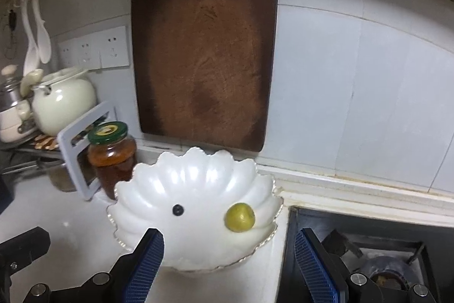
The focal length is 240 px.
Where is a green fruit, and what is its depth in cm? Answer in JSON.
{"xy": [239, 217], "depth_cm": 36.3}
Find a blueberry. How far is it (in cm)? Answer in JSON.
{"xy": [178, 209], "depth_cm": 40.8}
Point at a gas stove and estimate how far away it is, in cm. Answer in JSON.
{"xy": [398, 268], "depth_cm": 25.8}
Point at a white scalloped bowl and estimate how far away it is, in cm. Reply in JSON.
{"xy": [195, 180], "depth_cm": 47.8}
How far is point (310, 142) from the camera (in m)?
0.429
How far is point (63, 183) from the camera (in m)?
0.444
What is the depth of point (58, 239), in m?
0.350
